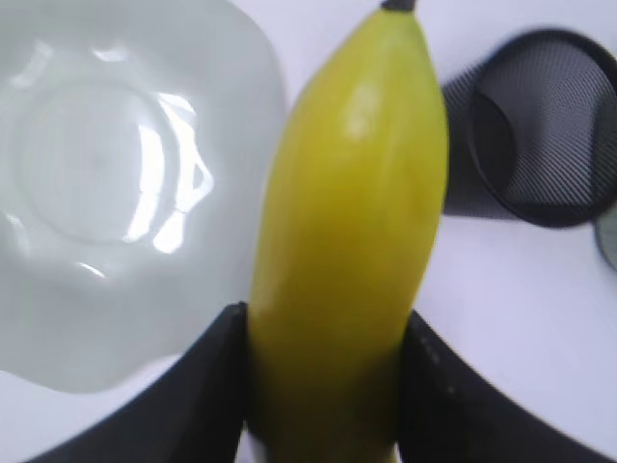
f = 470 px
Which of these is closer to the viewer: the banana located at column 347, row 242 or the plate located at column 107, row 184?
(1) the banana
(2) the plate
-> 1
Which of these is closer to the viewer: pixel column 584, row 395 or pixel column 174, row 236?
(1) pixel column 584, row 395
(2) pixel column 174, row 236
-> 2
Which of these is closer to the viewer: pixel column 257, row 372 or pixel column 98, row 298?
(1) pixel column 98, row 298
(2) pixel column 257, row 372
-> 2
